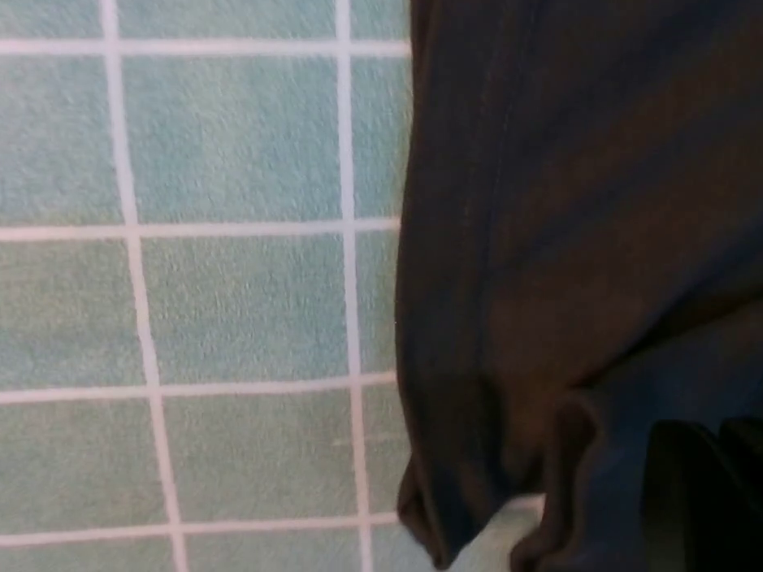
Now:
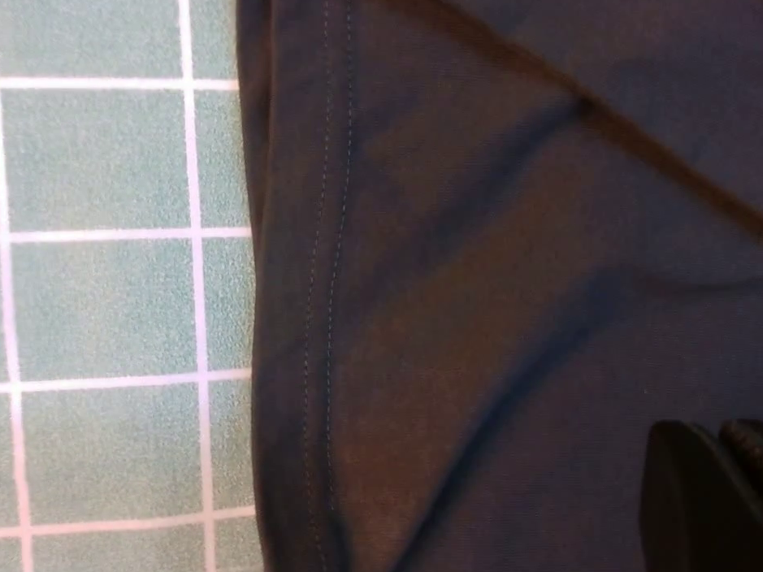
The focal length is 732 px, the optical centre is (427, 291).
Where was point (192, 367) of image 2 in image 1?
[337, 214]
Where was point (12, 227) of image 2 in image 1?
[119, 33]
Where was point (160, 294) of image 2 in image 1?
[299, 124]
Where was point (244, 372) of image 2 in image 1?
[395, 221]
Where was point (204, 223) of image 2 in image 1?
[351, 32]
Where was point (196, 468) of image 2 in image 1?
[339, 329]
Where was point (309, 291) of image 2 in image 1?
[479, 124]
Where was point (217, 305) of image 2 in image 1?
[365, 140]
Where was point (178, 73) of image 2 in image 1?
out of view
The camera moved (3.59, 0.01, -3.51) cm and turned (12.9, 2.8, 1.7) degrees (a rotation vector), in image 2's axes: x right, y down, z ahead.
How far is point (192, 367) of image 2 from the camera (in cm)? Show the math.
In image 1: (337, 214)
Lens distortion: small
With the camera's turn undone = (337, 214) rotated by (-12.9, -2.8, -1.7) degrees = (300, 383)
Shift in x = 300 - 192 = 108 px
Pixels from centre = 300 - 427 = -127 px
Depth = (focal length × move right - pixels from centre × move ahead) / shift = (732 × 3.59 - (-127) × (-3.51)) / 108 = (2627.88 - 445.77) / 108 = 2182.11 / 108 = 20.2 cm
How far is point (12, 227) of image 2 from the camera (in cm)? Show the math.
In image 1: (119, 33)
Lens distortion: small
With the camera's turn undone = (119, 33) rotated by (-12.9, -2.8, -1.7) degrees = (88, 213)
Shift in x = 88 - 12 = 76 px
Pixels from centre = 88 - 427 = -339 px
Depth = (focal length × move right - pixels from centre × move ahead) / shift = (732 × 3.59 - (-339) × (-3.51)) / 76 = (2627.88 - 1189.89) / 76 = 1437.99 / 76 = 18.9 cm
